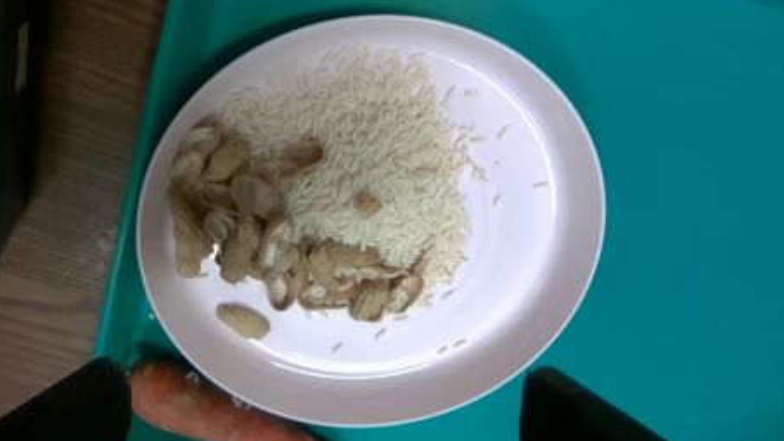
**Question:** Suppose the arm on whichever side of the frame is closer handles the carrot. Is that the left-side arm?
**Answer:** yes

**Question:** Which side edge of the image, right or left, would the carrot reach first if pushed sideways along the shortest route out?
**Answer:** left

